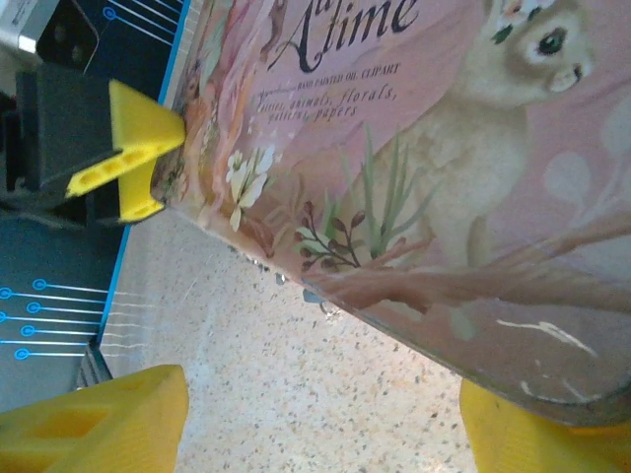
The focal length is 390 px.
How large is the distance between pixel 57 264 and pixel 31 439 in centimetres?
64.6

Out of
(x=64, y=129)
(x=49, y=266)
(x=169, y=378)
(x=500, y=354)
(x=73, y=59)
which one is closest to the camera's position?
(x=500, y=354)

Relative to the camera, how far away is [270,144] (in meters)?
0.13

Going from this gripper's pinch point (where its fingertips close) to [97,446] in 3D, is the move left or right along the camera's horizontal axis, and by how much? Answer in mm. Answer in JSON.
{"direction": "left", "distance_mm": 36}

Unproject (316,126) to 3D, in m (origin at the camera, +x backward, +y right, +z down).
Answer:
(-0.113, 0.000, -0.034)

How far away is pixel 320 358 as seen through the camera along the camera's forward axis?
8.43 inches

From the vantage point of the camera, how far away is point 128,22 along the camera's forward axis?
1.993 ft

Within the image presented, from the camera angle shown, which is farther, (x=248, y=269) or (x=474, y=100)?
(x=248, y=269)

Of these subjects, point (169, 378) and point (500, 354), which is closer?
point (500, 354)

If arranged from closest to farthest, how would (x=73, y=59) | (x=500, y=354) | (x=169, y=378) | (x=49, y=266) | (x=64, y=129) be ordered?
1. (x=500, y=354)
2. (x=169, y=378)
3. (x=64, y=129)
4. (x=73, y=59)
5. (x=49, y=266)

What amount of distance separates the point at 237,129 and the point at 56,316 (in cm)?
61.3

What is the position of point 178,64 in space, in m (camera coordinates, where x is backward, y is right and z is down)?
(-0.561, -0.202, -0.258)

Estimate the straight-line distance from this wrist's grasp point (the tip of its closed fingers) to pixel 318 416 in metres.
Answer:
0.13

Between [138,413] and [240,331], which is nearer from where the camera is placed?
[138,413]

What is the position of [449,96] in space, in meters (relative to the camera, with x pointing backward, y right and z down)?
(-0.080, 0.027, -0.030)

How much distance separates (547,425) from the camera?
62mm

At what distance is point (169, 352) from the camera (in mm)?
374

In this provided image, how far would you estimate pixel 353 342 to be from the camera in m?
0.20

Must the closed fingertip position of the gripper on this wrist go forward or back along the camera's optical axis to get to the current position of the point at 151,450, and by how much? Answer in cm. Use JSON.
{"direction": "back", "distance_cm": 1.7}

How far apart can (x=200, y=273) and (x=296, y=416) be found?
7.09 inches

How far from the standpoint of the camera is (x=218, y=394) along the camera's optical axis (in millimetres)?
289

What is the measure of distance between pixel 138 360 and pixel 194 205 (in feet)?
1.12

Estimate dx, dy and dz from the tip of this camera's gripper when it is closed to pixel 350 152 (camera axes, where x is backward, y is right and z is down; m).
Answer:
(-0.007, 0.007, -0.057)

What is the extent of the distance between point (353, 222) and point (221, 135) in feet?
0.32

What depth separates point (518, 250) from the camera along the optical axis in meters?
0.06

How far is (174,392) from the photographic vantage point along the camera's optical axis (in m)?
0.09

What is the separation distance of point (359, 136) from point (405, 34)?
0.086 feet
